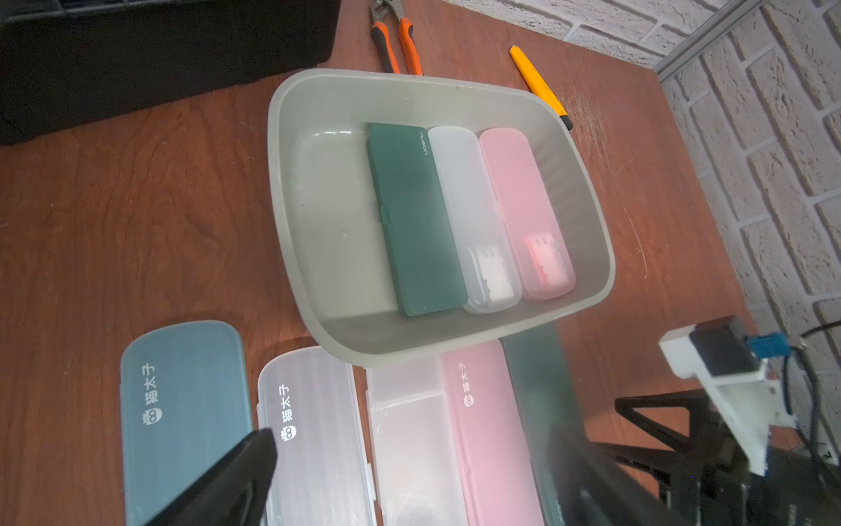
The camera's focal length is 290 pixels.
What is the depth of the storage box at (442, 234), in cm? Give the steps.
Actual size ≈ 26.0 cm
Edges: (408, 75), (467, 345)
Size in pixels = √((467 − 408)² + (345 − 75)²) = 276 px
Distance from the camera = focal length × actual size / size in pixels = 290 × 26.0 / 276 = 27.3 cm
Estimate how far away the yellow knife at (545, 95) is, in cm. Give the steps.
Actual size ≈ 16.1 cm
Edges: (510, 48), (570, 130)
Size in pixels = √((570 − 510)² + (130 − 48)²) = 102 px
Distance from the camera = focal length × actual size / size in pixels = 290 × 16.1 / 102 = 45.8 cm
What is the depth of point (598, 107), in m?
0.53
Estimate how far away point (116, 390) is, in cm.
21.1
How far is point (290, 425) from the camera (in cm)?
23.2
